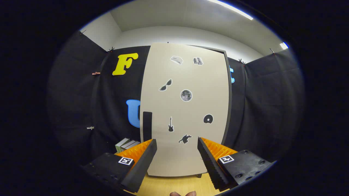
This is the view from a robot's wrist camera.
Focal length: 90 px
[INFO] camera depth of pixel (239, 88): 39.4 in
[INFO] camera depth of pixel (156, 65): 12.3 in
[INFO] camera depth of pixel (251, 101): 35.1 in
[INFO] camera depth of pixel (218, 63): 13.7 in
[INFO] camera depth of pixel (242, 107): 39.4 in
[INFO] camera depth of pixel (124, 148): 15.7 in
